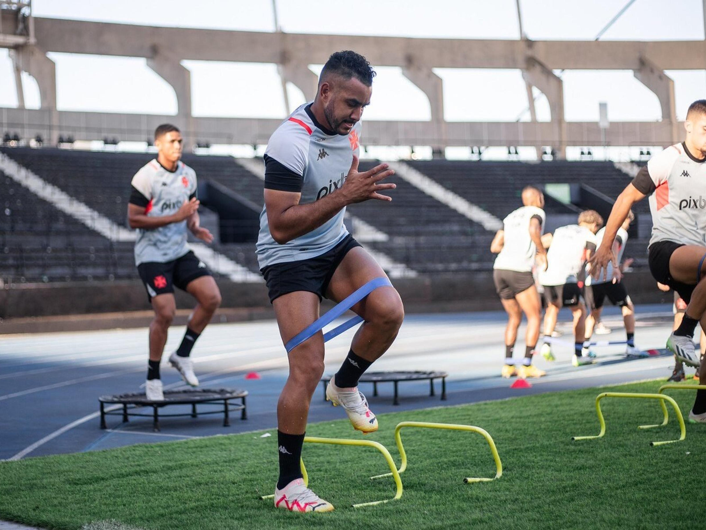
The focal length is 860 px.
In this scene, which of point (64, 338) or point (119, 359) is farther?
point (64, 338)

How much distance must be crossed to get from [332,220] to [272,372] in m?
7.59

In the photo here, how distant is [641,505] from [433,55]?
117ft

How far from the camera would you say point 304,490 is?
4.10m

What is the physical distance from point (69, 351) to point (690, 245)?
12339mm

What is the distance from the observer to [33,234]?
24719 millimetres

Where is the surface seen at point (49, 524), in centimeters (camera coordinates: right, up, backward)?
(-139, -119, -393)

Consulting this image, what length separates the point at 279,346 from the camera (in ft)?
51.3

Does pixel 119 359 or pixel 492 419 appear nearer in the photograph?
pixel 492 419

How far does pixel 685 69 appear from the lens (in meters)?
39.4

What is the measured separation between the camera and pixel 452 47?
1501 inches

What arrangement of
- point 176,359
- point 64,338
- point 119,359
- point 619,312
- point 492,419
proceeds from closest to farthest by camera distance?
point 492,419
point 176,359
point 119,359
point 64,338
point 619,312

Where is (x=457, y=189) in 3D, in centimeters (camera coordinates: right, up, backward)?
(414, 300, -3400)

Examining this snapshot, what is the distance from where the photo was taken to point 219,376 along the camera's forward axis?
1146 centimetres

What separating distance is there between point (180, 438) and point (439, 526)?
3678 mm

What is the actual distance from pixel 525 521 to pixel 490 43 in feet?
121

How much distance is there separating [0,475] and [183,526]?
1913 mm

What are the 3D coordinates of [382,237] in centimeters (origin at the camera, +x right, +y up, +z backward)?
(100, 93, -2941)

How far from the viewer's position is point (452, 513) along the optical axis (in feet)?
12.7

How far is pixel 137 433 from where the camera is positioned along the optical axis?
7.13 metres

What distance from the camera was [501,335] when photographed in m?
16.8

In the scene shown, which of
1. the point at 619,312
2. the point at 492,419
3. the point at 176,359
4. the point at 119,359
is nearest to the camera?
the point at 492,419

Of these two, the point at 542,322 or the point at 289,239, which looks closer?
the point at 289,239
